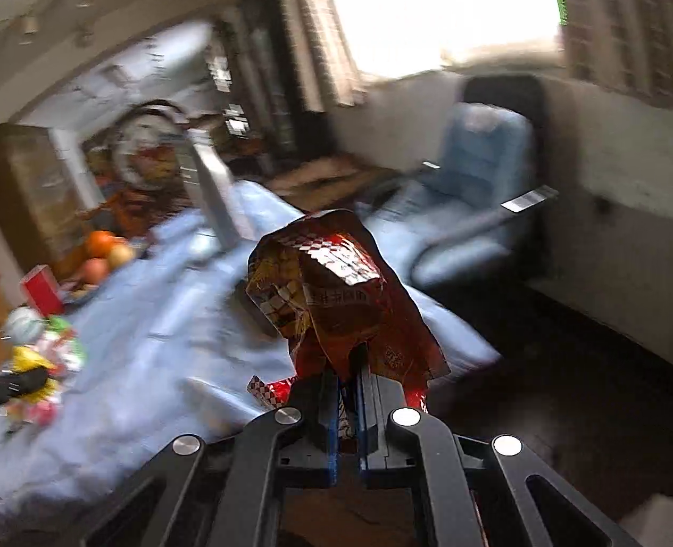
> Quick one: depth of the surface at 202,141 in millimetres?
about 467 millimeters
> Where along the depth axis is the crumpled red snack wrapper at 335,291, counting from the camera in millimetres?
about 100 millimeters
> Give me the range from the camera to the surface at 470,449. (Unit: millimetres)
about 68 millimeters
